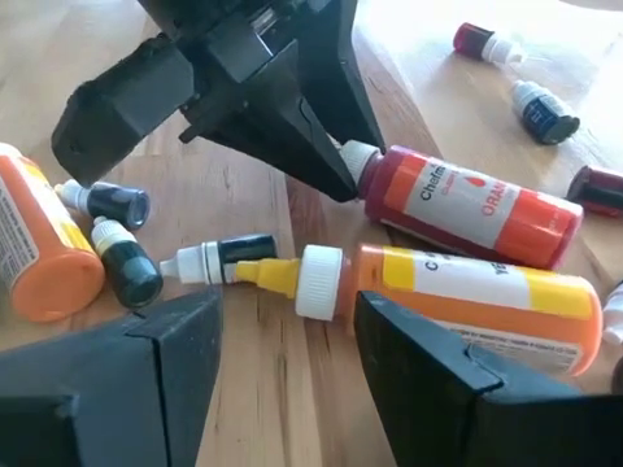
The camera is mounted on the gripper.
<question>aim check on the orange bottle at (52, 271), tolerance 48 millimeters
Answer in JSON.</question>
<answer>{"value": false}</answer>
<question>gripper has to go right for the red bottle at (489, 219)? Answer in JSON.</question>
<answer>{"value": true}</answer>
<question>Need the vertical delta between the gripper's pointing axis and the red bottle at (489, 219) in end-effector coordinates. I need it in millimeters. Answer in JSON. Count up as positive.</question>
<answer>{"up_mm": 5}</answer>
